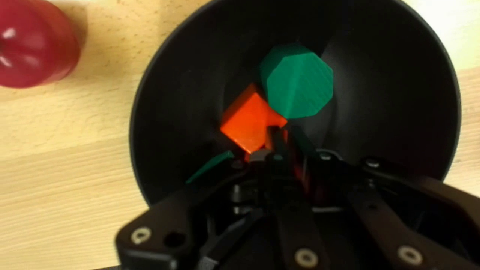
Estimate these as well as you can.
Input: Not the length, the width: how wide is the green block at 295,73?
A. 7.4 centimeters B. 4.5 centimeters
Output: B
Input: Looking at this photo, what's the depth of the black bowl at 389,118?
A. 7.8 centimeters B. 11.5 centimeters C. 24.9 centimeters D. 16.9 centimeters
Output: D
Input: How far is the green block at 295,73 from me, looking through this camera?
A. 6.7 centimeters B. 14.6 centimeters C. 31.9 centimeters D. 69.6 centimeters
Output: B
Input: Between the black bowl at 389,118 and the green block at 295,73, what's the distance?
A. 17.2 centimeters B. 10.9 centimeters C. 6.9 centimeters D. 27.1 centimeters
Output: C
